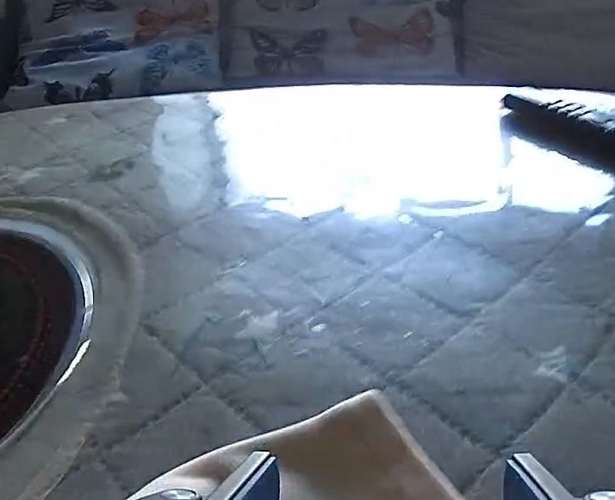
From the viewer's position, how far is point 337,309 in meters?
0.295

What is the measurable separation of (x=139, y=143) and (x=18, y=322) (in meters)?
0.213

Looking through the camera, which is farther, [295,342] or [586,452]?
[295,342]

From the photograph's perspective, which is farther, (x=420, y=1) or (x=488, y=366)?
(x=420, y=1)

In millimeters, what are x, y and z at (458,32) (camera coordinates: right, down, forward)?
(404, -613, 1682)

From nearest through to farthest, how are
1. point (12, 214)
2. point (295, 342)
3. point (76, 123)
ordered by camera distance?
point (295, 342) → point (12, 214) → point (76, 123)

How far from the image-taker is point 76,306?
0.313m

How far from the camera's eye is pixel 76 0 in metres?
1.673

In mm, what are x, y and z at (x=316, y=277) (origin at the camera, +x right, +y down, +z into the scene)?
(4, 13, 318)

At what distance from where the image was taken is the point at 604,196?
0.380m

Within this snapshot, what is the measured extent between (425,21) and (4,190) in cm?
143.9

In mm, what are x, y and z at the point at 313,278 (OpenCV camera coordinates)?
(3, 14, 317)

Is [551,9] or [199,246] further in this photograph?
[551,9]

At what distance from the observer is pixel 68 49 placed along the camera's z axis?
1640mm

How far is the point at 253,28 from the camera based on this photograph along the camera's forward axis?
168.0 cm

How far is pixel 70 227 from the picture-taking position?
1.246 feet

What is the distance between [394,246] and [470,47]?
58.97 inches

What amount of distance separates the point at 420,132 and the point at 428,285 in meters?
0.196

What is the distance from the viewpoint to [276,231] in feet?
1.174

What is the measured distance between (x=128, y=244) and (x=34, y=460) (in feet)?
0.506

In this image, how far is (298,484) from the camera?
0.202 meters

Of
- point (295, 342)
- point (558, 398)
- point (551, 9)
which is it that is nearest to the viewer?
point (558, 398)

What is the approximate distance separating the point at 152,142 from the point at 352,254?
0.732 feet
